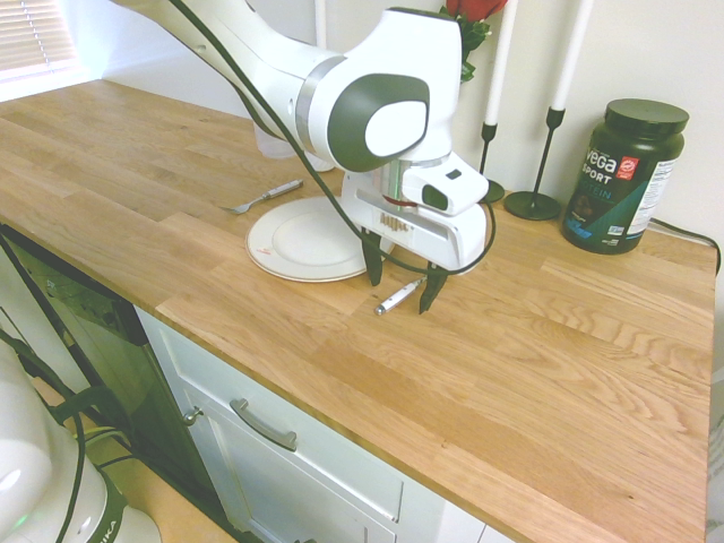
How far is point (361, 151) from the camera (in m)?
0.375
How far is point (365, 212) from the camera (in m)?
0.567
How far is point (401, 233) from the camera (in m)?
0.539
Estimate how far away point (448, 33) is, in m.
0.395
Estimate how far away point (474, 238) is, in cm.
47.7
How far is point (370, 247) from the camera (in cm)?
60.4
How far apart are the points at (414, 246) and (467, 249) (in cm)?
7.6
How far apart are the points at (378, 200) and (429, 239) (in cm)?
8.3
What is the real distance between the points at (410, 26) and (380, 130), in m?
0.095
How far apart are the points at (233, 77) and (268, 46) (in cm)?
4.3
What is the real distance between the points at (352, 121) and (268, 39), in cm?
12.6
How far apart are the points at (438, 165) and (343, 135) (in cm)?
13.7
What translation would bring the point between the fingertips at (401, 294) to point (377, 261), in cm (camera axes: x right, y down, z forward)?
-3.3, -4.5, -0.6
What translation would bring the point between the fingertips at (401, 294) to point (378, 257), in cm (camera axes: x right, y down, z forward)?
-3.2, -5.2, -0.9
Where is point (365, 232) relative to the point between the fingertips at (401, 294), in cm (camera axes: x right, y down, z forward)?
-4.9, -8.4, -2.6
